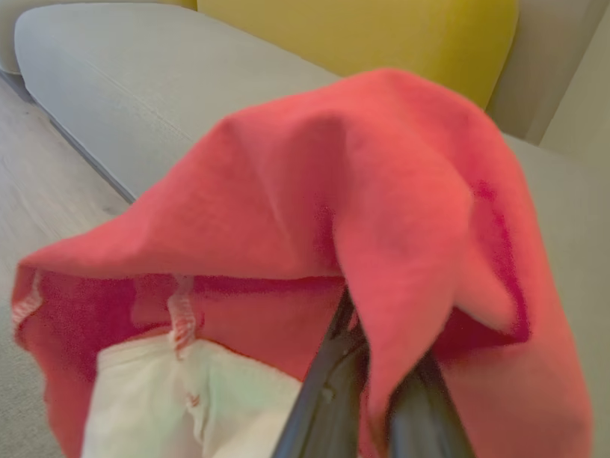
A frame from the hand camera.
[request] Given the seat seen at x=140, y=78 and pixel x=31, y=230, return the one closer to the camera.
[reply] The seat seen at x=140, y=78 is in front.
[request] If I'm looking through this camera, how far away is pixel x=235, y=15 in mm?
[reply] That's 1340 mm.
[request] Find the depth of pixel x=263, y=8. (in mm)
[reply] Depth: 1225 mm.
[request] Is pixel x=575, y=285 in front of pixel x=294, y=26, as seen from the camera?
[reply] yes
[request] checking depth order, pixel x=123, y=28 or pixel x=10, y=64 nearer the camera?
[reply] Pixel x=123, y=28 is closer.
